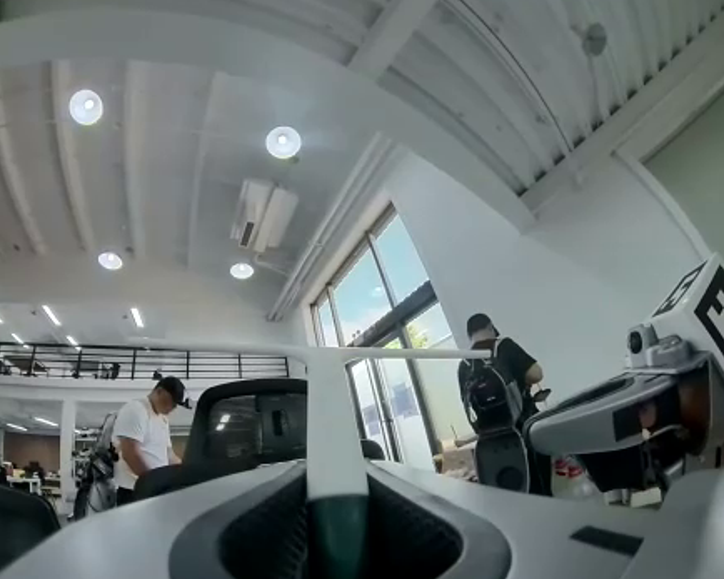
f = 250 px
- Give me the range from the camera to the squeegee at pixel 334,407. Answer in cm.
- About 9.7 cm.
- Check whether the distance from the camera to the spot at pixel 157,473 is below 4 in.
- No
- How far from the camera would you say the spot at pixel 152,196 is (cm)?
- Around 384.7 cm.
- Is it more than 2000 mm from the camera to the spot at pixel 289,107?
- Yes
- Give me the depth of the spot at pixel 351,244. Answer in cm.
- Maybe 495.2 cm.
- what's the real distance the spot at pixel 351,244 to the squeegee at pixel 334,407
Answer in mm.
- Estimated: 4947 mm.
